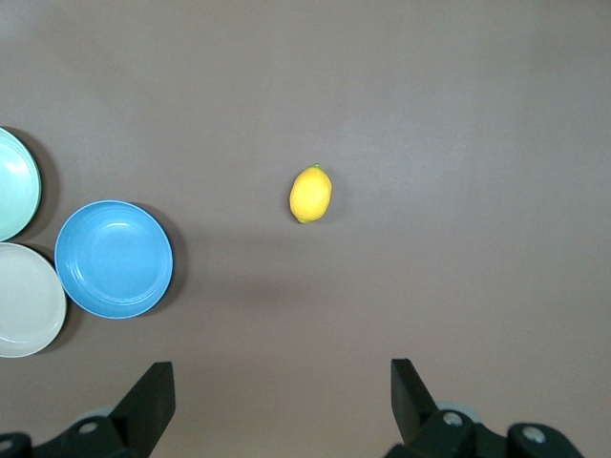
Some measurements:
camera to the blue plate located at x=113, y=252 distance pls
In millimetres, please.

The depth is 624 millimetres.

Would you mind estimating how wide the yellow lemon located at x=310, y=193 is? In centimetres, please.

Around 7.3 centimetres, I'd say.

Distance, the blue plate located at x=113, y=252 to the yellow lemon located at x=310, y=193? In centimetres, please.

Straight line: 35.6 centimetres.

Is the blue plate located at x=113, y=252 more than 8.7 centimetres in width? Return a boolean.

true

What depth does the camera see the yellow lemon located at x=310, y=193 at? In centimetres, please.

It's about 54.3 centimetres away.

